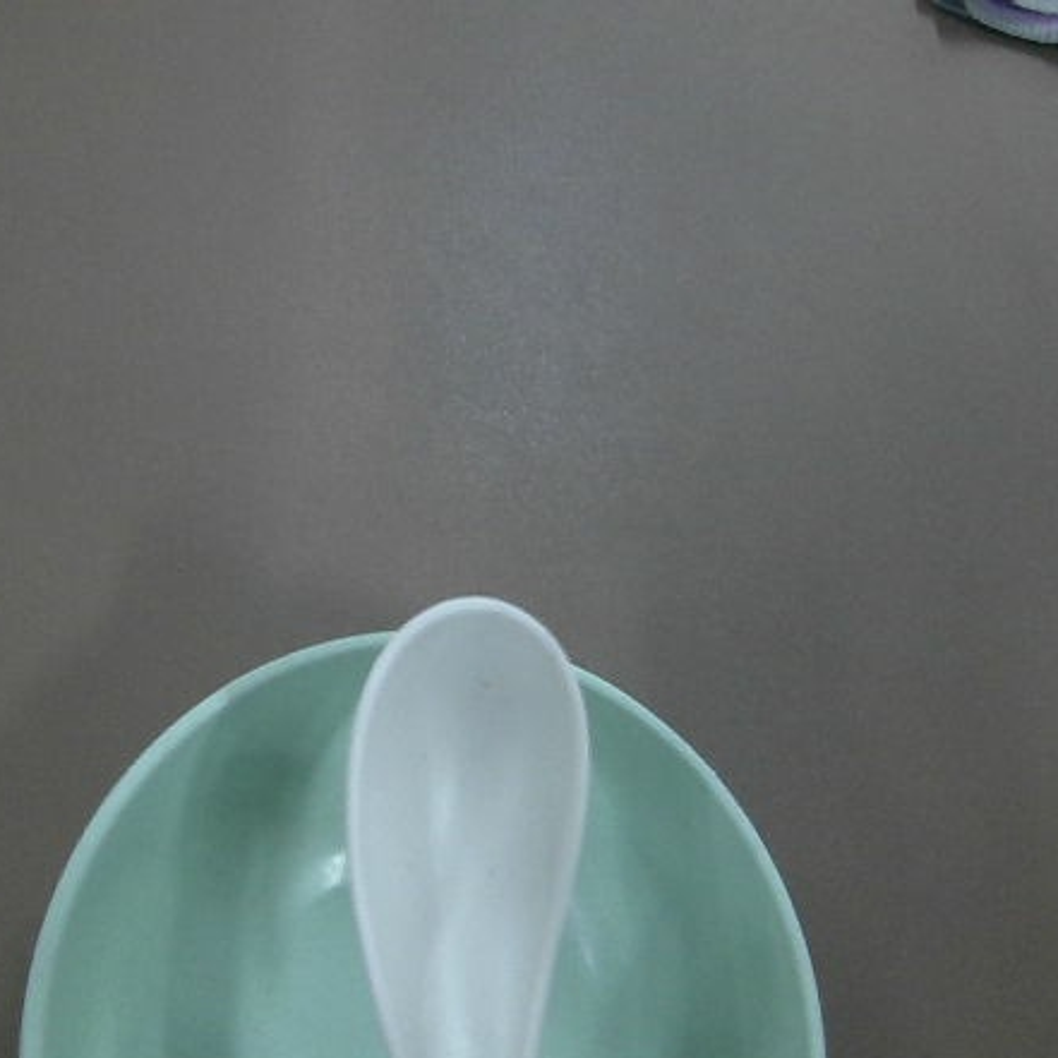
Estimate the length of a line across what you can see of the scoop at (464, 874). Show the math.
True span ≈ 3.2 cm
Edge pixels: (351, 874), (572, 874)
Span in the image = 572 − 351 = 221 px
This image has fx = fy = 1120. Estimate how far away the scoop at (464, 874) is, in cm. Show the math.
Distance = focal length × true span / span in the image = 1120 × 3.2 / 221 = 16.2 cm
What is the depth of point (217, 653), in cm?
25.5
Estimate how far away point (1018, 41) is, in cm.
38.5
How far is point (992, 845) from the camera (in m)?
0.278
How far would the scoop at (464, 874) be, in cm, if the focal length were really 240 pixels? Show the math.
Distance = focal length × true span / span in the image = 240 × 3.2 / 221 = 3.5 cm
